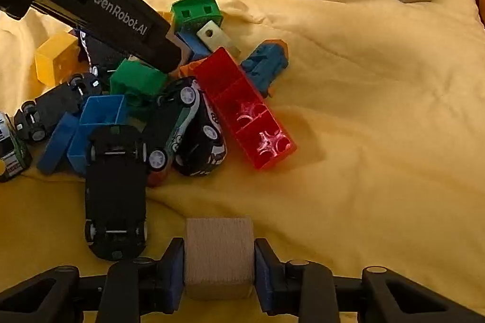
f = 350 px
1. If the black toy car tows the red brick near column 247, row 115 behind it, which way is the pair heading in the image, left or right?
[A] right
[B] left
[B]
2. Is it correct to say that the red brick near column 247, row 115 sits farther from the camera than the wooden cube near column 219, row 258?
[A] yes
[B] no
[A]
3. Suppose a half-photo thumbnail must include the black toy car. Which half, right or left, should it show?
[A] left
[B] right
[A]
4. If a torch held at the camera lights two identical objects, which ends up lit more strongly, the wooden cube near column 219, row 258 or the red brick near column 247, row 115?
[A] the wooden cube
[B] the red brick
[A]
